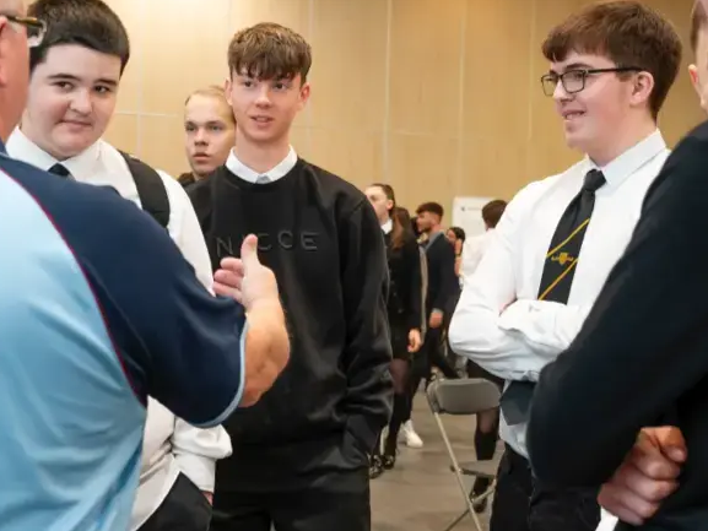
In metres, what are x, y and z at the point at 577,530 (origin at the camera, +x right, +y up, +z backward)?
(0.41, -0.49, -1.95)

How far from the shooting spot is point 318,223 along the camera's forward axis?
2.60m

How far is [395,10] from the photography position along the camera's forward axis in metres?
12.6

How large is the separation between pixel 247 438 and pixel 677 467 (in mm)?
1496

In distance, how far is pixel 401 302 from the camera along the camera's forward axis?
7551 millimetres

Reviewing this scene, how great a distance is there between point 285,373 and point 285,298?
0.18 metres

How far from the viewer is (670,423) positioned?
1.13 meters

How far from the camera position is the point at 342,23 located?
1221 cm

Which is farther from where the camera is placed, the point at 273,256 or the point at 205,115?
the point at 205,115

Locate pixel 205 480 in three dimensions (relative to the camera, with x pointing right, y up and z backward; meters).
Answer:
(-0.32, -0.45, -2.15)

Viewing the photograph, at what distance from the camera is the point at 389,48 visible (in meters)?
12.6

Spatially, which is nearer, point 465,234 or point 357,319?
point 357,319

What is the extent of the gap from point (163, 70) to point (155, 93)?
0.28 metres

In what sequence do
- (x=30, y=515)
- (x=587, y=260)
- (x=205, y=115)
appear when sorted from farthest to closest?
(x=205, y=115), (x=587, y=260), (x=30, y=515)

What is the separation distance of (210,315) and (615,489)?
492 millimetres

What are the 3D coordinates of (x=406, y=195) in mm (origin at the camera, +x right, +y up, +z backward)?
(646, 881, -12810)

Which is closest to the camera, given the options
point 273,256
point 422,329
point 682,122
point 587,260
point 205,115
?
point 587,260

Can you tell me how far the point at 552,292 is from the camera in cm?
222

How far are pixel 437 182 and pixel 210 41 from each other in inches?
138

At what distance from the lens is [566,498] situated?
6.49 feet

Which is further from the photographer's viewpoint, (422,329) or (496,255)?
(422,329)

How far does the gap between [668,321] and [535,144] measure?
1305 centimetres

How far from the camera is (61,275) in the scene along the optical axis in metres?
1.09
